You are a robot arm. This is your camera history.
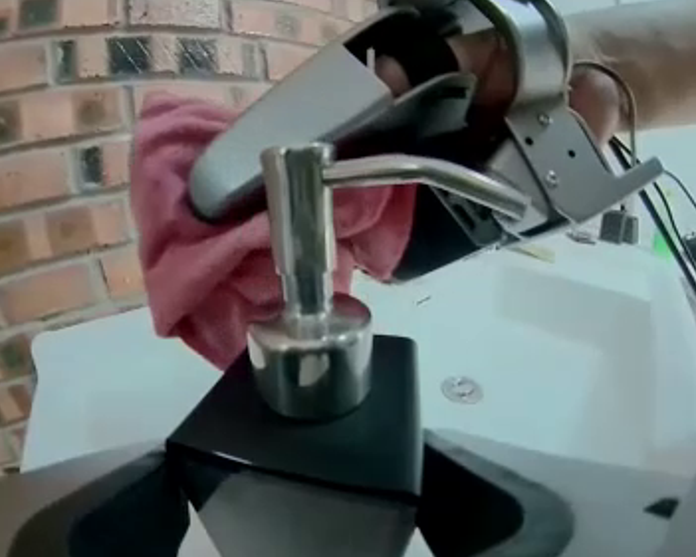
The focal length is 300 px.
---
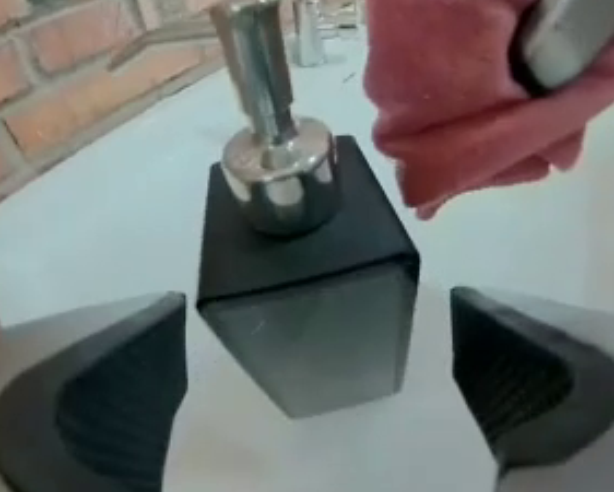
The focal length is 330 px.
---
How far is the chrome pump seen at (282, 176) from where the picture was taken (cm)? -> 7.1
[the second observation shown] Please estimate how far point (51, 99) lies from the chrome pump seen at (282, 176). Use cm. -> 33.4
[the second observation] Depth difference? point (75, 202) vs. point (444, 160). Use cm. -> 19.4
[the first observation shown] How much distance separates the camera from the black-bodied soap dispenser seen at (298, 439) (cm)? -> 7.9
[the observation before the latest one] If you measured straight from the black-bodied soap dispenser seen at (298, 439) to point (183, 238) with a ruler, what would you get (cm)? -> 8.1
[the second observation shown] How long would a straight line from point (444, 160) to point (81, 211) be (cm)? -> 34.0
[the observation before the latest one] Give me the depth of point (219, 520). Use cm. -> 8.3
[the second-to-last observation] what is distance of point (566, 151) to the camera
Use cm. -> 9.5
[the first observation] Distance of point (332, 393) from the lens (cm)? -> 8.5
